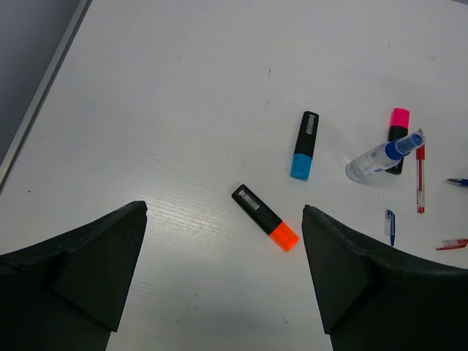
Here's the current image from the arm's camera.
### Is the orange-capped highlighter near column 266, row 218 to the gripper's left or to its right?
right

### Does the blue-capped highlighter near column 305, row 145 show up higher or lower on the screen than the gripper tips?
higher

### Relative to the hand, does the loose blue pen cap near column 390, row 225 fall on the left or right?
right

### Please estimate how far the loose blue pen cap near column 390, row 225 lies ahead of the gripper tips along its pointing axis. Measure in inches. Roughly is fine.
approx. 5 in

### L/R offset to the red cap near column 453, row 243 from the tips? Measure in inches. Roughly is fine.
13 in to the right

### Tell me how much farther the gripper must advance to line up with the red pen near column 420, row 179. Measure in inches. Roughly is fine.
approx. 8 in

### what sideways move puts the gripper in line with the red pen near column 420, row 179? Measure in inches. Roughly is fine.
11 in to the right

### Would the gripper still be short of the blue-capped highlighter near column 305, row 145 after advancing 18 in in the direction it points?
no

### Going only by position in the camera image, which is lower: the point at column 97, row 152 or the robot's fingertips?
the robot's fingertips

